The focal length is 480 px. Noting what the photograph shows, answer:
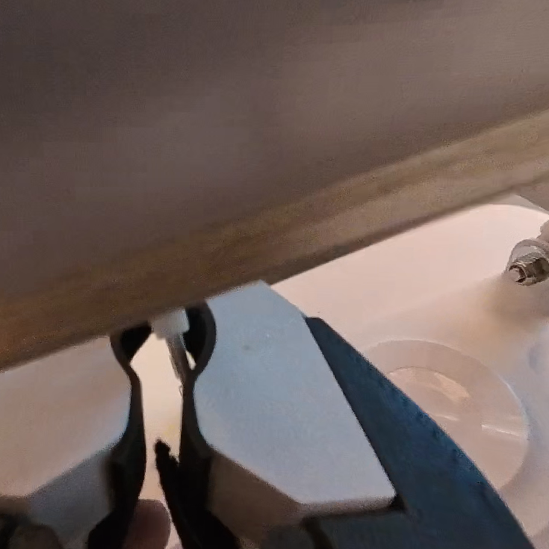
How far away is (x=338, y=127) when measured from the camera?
2.7 cm

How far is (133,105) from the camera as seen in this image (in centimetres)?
2.2

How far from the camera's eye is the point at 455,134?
3.0 centimetres

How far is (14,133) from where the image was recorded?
0.81 inches

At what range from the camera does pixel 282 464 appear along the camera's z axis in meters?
0.070

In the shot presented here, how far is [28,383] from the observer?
73 millimetres

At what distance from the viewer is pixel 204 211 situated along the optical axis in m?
0.027

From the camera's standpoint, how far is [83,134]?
2.2cm

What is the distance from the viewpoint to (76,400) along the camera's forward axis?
0.072m
